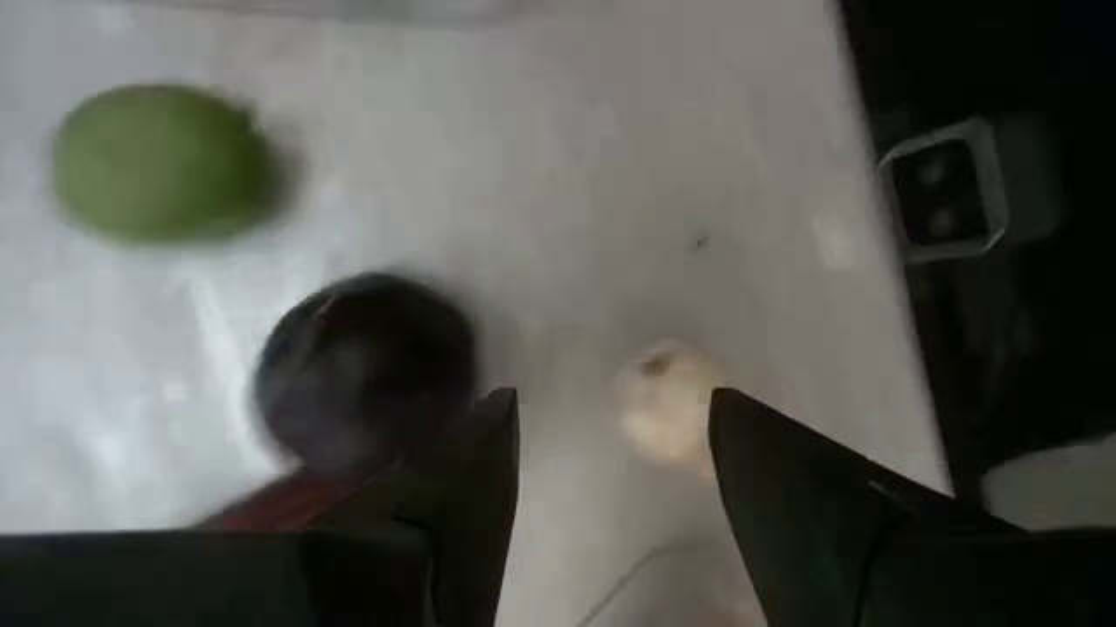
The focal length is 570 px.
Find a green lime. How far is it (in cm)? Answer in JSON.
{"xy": [164, 168], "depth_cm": 15.7}
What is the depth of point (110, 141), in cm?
15.2
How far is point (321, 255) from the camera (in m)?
0.202
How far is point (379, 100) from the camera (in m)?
0.205
